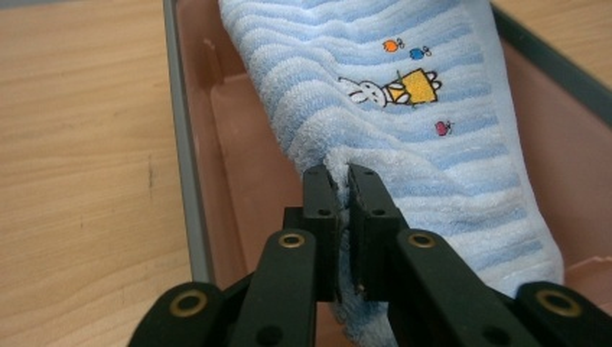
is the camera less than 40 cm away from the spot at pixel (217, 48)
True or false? true
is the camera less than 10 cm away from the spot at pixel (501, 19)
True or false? false
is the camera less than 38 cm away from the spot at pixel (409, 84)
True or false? true
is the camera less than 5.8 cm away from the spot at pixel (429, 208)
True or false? false
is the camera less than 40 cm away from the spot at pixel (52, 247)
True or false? true
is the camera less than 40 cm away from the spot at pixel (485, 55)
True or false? true
